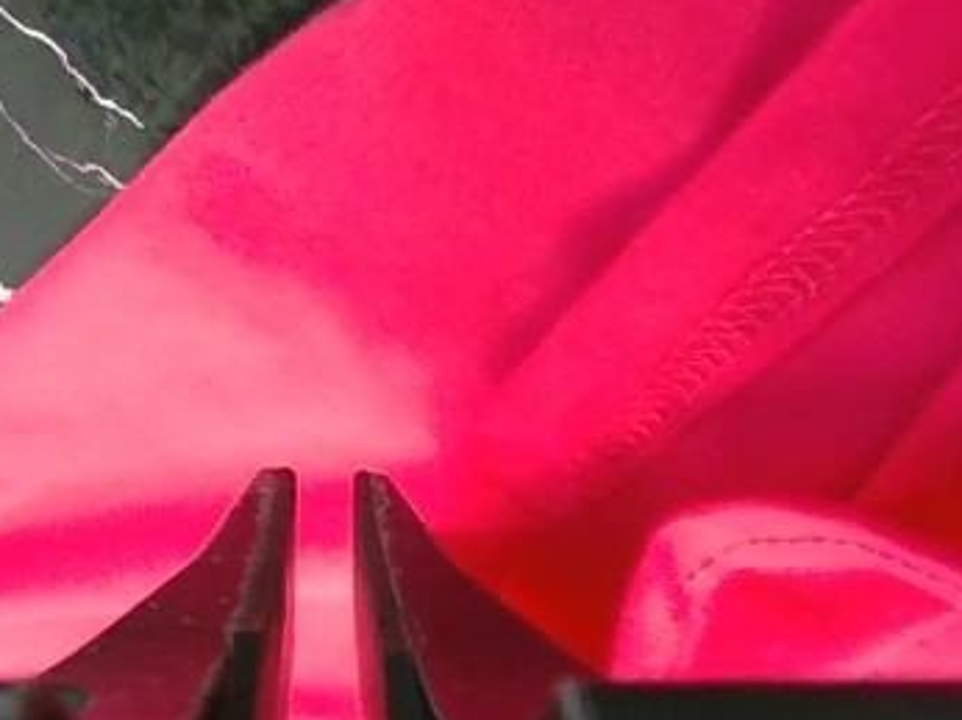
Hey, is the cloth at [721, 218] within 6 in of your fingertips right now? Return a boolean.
True
